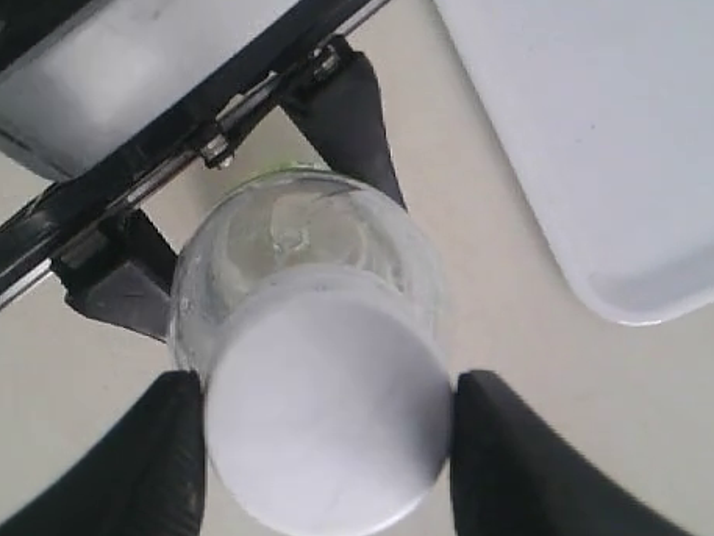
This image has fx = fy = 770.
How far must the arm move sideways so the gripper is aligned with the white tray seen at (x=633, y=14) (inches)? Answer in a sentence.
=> Relative to the jaws, the side-to-side position of the white tray seen at (x=633, y=14) is 5.5 inches right.
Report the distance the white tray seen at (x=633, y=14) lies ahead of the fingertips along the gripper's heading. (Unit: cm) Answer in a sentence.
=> The forward distance from the fingertips along the gripper's pointing direction to the white tray seen at (x=633, y=14) is 25.1 centimeters.
